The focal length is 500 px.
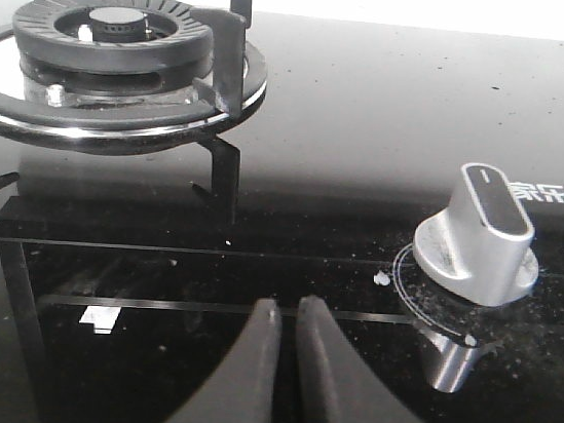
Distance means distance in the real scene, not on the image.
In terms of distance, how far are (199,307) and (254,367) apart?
0.10m

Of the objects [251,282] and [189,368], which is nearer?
[189,368]

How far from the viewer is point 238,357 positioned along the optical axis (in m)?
0.08

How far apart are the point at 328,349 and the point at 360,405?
0.052 feet

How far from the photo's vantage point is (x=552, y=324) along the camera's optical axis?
177 millimetres

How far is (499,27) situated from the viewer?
22.40 inches

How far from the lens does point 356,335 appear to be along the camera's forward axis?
16.6 centimetres

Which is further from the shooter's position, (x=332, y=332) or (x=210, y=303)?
(x=210, y=303)

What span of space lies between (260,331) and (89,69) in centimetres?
21.7

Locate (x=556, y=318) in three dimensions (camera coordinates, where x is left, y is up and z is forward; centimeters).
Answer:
(-9.7, -3.8, 18.0)

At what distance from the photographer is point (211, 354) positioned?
0.510ft

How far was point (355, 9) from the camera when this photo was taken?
0.56 meters

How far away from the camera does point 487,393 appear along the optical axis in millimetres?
153

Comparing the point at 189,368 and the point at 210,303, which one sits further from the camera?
the point at 210,303

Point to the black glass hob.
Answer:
(373,109)

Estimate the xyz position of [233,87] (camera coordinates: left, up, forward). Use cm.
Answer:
(2.4, 6.1, 24.9)

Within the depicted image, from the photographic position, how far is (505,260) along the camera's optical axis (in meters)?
0.16

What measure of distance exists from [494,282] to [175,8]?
27.3 cm
